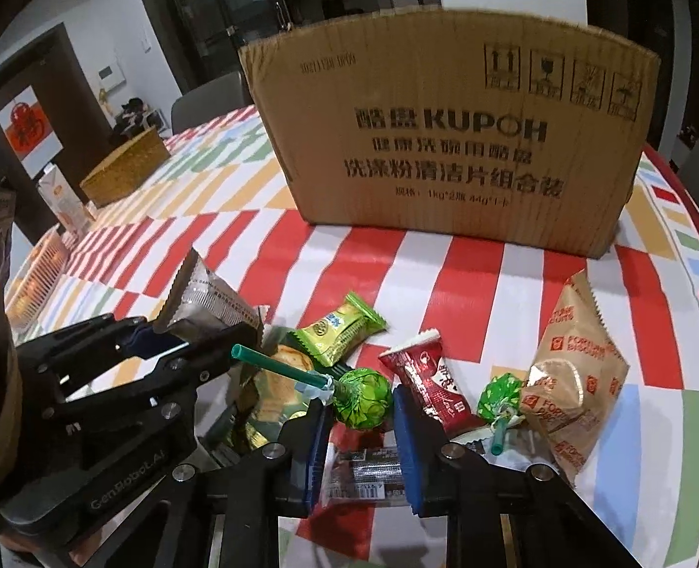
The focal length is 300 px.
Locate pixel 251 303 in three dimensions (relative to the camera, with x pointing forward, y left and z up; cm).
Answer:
(20.7, 6.9, -1.3)

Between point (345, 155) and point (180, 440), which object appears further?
point (345, 155)

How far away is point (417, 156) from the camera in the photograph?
16.0cm

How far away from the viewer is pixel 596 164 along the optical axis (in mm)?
111

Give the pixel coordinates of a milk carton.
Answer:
(62, 194)

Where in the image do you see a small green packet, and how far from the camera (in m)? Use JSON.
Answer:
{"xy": [340, 328], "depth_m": 0.160}

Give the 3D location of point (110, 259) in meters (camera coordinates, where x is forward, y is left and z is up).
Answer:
(0.337, 0.344, 0.044)

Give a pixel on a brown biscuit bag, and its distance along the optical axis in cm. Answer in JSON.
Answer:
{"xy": [574, 372], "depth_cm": 8.8}

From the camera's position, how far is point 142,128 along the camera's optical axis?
57.96 inches

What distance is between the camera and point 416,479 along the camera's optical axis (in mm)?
64

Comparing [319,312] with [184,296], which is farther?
[319,312]

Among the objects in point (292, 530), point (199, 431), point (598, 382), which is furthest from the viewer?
point (199, 431)

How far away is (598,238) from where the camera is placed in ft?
0.476

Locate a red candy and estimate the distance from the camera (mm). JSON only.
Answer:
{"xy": [426, 382], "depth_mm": 127}

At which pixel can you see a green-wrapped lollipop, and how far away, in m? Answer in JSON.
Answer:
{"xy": [361, 397], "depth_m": 0.106}

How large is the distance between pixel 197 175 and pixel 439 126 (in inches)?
15.95

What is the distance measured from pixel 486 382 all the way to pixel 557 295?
0.074m

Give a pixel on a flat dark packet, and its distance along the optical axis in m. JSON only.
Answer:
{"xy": [362, 475], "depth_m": 0.108}

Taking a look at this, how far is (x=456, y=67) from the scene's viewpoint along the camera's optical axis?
10.8 cm

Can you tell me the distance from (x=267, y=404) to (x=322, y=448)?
0.224 feet

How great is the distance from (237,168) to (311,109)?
264mm

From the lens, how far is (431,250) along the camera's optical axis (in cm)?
19.8

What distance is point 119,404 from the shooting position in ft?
0.246
